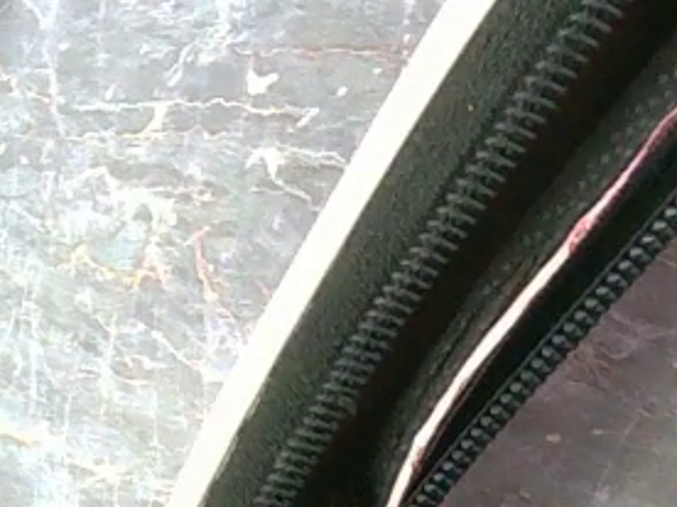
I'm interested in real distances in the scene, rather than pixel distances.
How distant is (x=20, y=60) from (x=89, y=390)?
0.125 m

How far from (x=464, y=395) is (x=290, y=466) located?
0.021 m

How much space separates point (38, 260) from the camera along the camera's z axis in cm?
38.2

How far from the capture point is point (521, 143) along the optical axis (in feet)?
0.323

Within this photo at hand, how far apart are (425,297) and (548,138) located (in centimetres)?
1.9

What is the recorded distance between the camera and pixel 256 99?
33.6 centimetres

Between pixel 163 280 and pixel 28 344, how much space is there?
66 millimetres

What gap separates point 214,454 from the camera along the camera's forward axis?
0.383ft

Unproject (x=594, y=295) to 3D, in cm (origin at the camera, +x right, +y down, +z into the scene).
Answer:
(2.6, 0.4, 10.4)

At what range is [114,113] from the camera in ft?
1.213

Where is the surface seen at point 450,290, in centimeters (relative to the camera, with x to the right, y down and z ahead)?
(1.1, 0.4, 10.6)

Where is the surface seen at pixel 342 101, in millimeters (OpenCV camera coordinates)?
(2, -43, 317)

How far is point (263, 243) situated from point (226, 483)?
21.4 centimetres

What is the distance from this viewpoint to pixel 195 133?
0.348 m

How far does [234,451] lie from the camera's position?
114mm

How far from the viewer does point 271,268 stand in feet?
1.063

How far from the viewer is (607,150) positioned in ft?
0.327
